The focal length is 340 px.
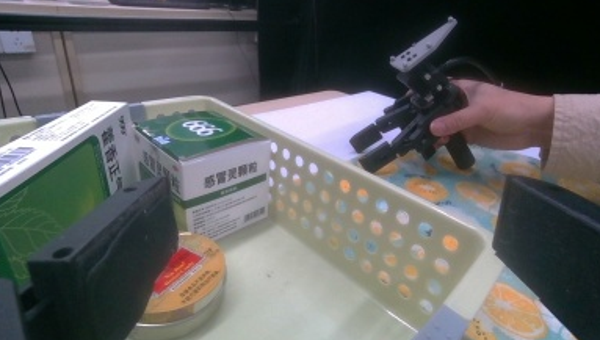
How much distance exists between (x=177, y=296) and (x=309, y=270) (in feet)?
0.313

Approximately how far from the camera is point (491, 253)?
0.158m

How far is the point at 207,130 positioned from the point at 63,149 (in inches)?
3.84

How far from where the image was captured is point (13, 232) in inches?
6.18

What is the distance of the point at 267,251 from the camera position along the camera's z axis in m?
0.264

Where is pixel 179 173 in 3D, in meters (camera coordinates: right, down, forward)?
(-0.080, 0.002, 0.227)

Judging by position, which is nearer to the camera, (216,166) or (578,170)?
(216,166)

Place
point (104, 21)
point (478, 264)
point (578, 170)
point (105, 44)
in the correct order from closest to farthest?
1. point (478, 264)
2. point (578, 170)
3. point (104, 21)
4. point (105, 44)

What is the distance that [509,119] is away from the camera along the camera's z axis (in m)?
0.358

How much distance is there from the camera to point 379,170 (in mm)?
403

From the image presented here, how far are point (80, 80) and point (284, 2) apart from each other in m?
0.947

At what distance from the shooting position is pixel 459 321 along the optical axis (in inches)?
4.76

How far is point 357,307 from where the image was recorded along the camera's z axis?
8.83 inches

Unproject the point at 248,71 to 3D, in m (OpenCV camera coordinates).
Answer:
(-0.279, -0.533, 1.831)

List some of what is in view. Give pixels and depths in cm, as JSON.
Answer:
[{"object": "basket wall", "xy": [376, 237], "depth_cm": 21.9}, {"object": "small round tin", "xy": [180, 282], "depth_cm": 20.0}]

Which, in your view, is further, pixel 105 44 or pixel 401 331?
pixel 105 44

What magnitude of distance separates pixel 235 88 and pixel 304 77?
0.375 metres

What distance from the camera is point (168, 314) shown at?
0.186 m
